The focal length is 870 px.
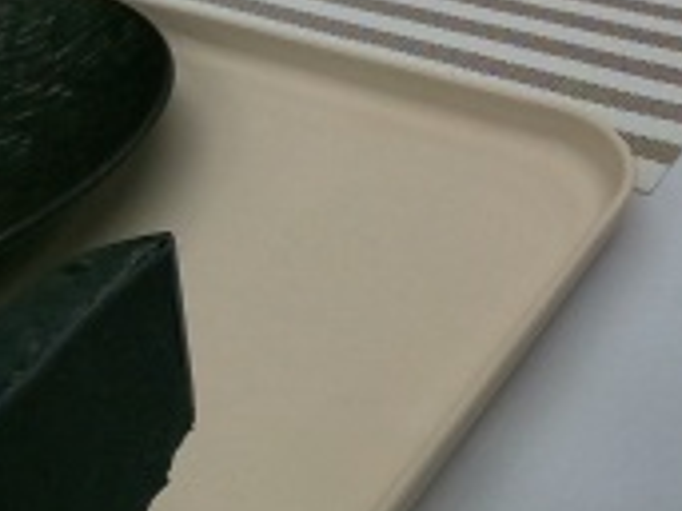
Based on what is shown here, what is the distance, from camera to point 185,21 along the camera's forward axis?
0.323 m

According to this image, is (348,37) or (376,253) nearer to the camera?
(376,253)

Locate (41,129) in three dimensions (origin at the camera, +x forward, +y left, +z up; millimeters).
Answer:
(268, 84, 37)

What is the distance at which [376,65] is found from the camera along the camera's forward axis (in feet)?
0.900

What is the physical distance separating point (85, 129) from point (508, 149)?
0.119m

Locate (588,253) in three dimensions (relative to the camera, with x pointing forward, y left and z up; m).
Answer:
(0.195, -0.057, 0.000)

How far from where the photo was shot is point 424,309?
0.202 meters

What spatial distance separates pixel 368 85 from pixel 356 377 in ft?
0.389

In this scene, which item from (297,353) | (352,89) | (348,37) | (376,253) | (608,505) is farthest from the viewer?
(348,37)

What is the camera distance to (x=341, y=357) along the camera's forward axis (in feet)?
0.640

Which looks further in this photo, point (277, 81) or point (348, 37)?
point (348, 37)

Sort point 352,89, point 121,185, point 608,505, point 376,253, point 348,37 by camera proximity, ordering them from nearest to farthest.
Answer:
point 608,505
point 376,253
point 121,185
point 352,89
point 348,37

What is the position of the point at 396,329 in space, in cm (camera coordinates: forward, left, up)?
(19.9, -1.3, -1.7)

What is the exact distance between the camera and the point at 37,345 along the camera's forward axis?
74 millimetres

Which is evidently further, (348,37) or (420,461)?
(348,37)

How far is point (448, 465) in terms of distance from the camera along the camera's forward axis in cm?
17.1

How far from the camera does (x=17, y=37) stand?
1.015 feet

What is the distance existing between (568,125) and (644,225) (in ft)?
0.125

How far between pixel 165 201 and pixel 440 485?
4.74 inches

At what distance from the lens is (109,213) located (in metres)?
0.249

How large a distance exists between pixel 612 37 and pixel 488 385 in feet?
0.576

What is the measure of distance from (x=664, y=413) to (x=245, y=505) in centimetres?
8.4

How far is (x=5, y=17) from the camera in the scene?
0.319 meters
